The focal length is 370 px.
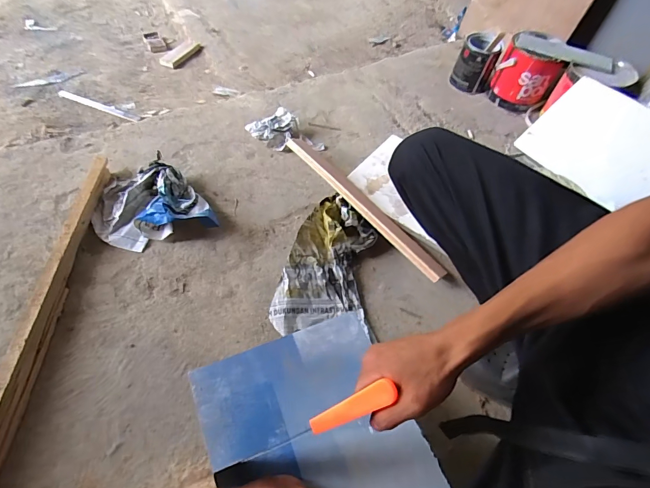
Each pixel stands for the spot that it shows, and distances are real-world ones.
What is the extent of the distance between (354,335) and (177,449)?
31.9 centimetres

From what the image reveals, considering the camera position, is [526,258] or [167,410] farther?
[167,410]

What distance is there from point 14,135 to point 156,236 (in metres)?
0.54

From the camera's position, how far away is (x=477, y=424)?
447 mm

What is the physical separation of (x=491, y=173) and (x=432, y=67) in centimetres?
91.1

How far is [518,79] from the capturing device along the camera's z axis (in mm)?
1108

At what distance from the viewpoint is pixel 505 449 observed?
1.344ft

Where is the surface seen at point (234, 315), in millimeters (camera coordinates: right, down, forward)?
(-170, 134, 668)

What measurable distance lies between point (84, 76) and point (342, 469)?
48.40 inches

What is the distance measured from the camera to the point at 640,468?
32.6 centimetres

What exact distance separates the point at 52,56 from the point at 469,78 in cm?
128.4

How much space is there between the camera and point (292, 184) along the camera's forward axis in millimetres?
878

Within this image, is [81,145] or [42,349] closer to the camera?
[42,349]

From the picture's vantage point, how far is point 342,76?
1210mm

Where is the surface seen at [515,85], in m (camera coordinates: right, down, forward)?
(0.538, -0.452, 1.126)

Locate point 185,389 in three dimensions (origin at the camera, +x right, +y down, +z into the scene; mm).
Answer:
(-230, 240, 580)

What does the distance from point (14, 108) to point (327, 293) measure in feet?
3.27

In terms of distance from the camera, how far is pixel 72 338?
605 mm

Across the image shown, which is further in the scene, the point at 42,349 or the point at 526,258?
the point at 42,349

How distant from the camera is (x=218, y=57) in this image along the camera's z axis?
1.22 metres

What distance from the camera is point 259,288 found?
711mm

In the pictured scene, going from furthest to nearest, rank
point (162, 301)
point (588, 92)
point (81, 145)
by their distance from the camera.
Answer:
point (588, 92), point (81, 145), point (162, 301)

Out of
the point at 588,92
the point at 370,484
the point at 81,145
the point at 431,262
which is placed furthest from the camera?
the point at 588,92
